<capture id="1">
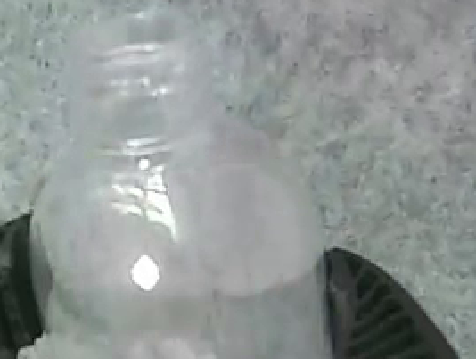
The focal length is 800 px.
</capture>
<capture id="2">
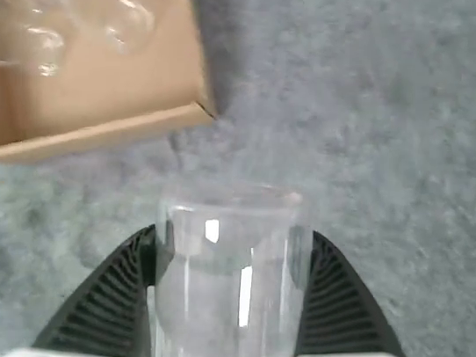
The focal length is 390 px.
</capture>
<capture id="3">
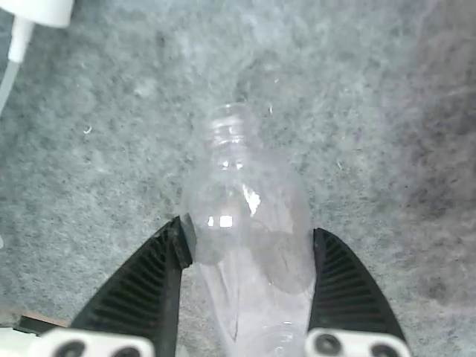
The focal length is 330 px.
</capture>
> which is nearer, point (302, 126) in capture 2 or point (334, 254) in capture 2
point (334, 254) in capture 2
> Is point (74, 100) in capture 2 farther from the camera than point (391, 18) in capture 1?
yes
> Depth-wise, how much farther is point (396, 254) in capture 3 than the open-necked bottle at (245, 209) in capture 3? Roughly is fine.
3 cm
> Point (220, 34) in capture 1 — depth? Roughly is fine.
17 cm
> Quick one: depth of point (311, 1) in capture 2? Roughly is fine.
28 cm
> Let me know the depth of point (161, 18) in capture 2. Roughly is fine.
29 cm
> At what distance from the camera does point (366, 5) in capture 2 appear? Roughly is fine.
27 cm
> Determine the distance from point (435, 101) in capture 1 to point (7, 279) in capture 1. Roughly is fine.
11 cm
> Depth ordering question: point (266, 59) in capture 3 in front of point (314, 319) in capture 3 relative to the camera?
no
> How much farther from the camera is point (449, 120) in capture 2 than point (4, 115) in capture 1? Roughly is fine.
10 cm
